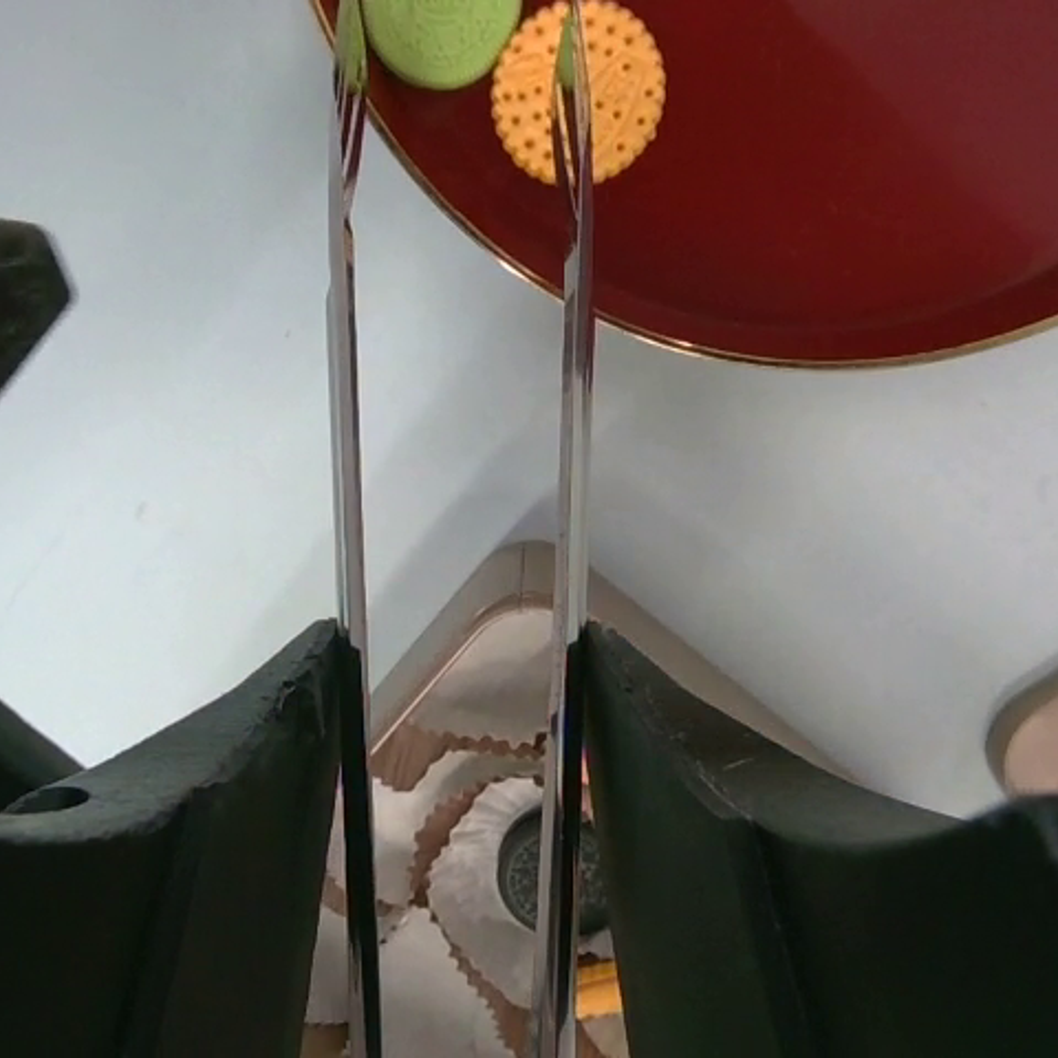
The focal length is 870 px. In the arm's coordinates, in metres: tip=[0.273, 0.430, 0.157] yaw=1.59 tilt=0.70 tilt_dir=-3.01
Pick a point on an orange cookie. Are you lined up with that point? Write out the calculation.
Orange cookie: pixel (622, 60)
Going straight down, the gripper lands at: (504, 507)
Offset right in the image ≈ 0.033 m
Offset up in the image ≈ 0.126 m
Image right, in the arm's axes = (cos(yaw), sin(yaw)) = (cos(1.59), sin(1.59)) = (-0.019, 1.000)
Image up, in the arm's axes = (-sin(yaw), cos(yaw)) = (-1.000, -0.019)
Move = offset right × image right + offset up × image up = 0.033 × (-0.019, 1.000) + 0.126 × (-1.000, -0.019) = (-0.127, 0.031) m
Target = tip + move = (0.273, 0.430) + (-0.127, 0.031) = (0.146, 0.461) m
Distance to move = √((-0.127)² + 0.031²) = 0.131 m
Lined up (within 0.02 m)? 0.131 ≥ 0.02, so no
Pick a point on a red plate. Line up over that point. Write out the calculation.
Red plate: pixel (878, 181)
Going straight down, the gripper lands at: (504, 507)
Offset right in the image ≈ 0.107 m
Offset up in the image ≈ 0.096 m
Image right, in the arm's axes = (cos(yaw), sin(yaw)) = (cos(1.59), sin(1.59)) = (-0.019, 1.000)
Image up, in the arm's axes = (-sin(yaw), cos(yaw)) = (-1.000, -0.019)
Move = offset right × image right + offset up × image up = 0.107 × (-0.019, 1.000) + 0.096 × (-1.000, -0.019) = (-0.098, 0.105) m
Target = tip + move = (0.273, 0.430) + (-0.098, 0.105) = (0.175, 0.535) m
Distance to move = √((-0.098)² + 0.105²) = 0.144 m
Lined up before the move (within 0.02 m)? 0.144 ≥ 0.02, so no
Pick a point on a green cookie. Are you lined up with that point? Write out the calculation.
Green cookie: pixel (441, 45)
Going straight down, the gripper lands at: (504, 507)
Offset right in the image ≈ -0.016 m
Offset up in the image ≈ 0.133 m
Image right, in the arm's axes = (cos(yaw), sin(yaw)) = (cos(1.59), sin(1.59)) = (-0.019, 1.000)
Image up, in the arm's axes = (-sin(yaw), cos(yaw)) = (-1.000, -0.019)
Move = offset right × image right + offset up × image up = -0.016 × (-0.019, 1.000) + 0.133 × (-1.000, -0.019) = (-0.133, -0.019) m
Target = tip + move = (0.273, 0.430) + (-0.133, -0.019) = (0.140, 0.411) m
Distance to move = √((-0.133)² + (-0.019)²) = 0.134 m
Lined up (within 0.02 m)? 0.134 ≥ 0.02, so no
